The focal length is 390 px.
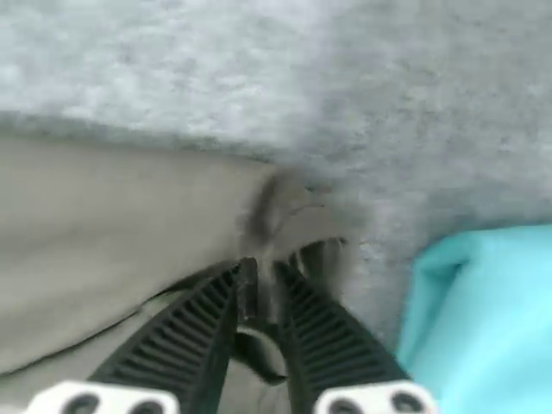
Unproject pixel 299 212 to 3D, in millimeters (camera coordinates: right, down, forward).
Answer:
(6, 2, 138)

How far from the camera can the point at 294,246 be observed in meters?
0.14

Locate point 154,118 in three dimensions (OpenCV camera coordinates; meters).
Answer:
(-0.046, -0.031, 0.137)

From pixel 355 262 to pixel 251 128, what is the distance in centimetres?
6.9

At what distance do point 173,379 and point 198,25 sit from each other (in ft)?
0.34

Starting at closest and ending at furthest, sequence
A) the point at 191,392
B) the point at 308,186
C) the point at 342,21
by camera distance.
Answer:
the point at 191,392 → the point at 342,21 → the point at 308,186

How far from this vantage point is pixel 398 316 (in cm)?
17.1

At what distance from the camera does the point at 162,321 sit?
0.320 ft

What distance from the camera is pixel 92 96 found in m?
0.14

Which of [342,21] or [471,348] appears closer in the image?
[342,21]

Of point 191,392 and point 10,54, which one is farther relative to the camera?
point 10,54

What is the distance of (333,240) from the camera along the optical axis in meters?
0.14

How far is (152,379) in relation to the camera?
0.262 ft

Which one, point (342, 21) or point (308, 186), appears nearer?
point (342, 21)

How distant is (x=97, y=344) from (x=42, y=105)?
0.301 feet

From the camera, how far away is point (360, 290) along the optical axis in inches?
6.54

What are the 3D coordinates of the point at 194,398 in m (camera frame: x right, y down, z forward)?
(-0.018, 0.038, 0.077)

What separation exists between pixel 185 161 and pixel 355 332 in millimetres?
80

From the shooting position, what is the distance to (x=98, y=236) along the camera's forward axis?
138 millimetres

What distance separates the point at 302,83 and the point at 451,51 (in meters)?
0.05

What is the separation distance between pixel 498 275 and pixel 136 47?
142 millimetres

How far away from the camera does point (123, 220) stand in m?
0.14

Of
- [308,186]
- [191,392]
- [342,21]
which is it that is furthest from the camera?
[308,186]
